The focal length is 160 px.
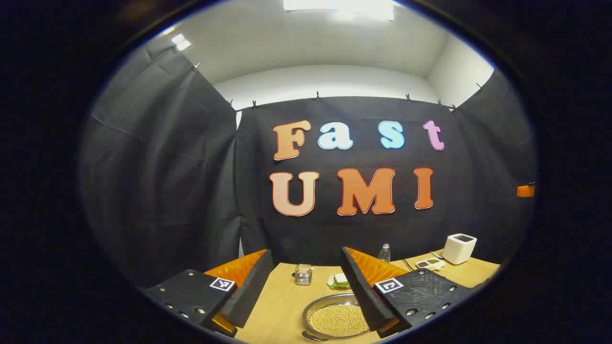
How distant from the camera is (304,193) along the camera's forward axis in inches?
36.24

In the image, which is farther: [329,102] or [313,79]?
[313,79]

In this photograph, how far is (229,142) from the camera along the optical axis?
3.190 feet

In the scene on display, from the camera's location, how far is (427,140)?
0.818 m

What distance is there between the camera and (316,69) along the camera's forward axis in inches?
67.40

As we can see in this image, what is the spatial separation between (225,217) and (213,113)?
2.514 feet

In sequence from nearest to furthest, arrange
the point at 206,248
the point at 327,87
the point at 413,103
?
the point at 206,248
the point at 413,103
the point at 327,87

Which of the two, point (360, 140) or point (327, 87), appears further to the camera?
point (327, 87)

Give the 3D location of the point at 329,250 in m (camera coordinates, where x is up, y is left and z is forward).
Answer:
(-0.524, -0.143, 0.831)

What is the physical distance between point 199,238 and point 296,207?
2.049 feet

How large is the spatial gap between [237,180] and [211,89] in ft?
2.517

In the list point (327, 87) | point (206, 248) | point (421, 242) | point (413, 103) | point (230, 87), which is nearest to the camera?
point (206, 248)

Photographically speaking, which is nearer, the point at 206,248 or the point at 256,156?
the point at 206,248

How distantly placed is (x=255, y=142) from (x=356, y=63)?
88.44 inches

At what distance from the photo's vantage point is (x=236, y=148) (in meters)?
1.027

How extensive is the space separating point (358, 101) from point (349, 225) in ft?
3.332

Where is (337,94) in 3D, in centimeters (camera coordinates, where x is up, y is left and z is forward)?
(77.3, -26.3, 109.9)

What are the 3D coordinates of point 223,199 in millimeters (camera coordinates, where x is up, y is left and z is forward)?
(-174, 518, 837)

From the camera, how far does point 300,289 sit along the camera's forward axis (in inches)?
19.92

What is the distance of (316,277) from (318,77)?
7.792 feet

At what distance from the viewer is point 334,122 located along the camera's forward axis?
997mm

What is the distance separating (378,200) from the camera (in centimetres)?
82.0

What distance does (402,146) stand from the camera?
0.853 metres
